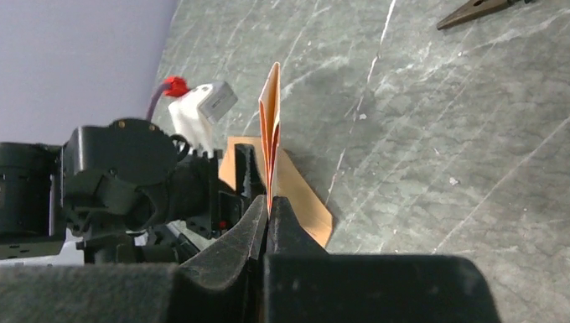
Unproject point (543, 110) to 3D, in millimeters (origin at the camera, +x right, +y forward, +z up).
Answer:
(190, 262, 37)

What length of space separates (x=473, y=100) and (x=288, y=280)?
31.4cm

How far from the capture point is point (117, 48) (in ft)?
2.28

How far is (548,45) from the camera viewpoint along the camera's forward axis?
26.5cm

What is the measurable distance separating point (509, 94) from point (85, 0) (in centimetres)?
68.0

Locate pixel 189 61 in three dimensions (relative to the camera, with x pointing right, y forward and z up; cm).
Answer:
(-17.1, 64.6, 17.8)

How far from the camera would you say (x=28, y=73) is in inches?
24.24

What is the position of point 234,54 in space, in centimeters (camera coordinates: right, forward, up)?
(-7.7, 54.9, 16.1)

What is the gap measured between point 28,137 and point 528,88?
0.74 metres

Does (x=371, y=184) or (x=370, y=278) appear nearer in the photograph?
(x=370, y=278)

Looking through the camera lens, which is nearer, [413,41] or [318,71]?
[413,41]

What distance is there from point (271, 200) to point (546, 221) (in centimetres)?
22.4

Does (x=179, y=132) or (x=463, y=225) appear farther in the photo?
(x=179, y=132)

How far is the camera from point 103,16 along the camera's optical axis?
0.66m

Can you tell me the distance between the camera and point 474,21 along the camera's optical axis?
1.002 ft

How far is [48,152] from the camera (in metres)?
0.28

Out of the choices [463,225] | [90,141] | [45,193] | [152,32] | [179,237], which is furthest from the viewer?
[152,32]

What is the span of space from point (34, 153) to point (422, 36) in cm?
34.1

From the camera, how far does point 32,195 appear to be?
0.850 feet

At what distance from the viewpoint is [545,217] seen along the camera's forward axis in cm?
25.4

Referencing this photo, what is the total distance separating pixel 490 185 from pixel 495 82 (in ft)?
0.27

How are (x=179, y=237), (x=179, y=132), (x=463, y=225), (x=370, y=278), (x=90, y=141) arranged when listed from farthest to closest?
(x=179, y=237)
(x=179, y=132)
(x=463, y=225)
(x=90, y=141)
(x=370, y=278)

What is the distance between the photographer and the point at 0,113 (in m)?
0.61
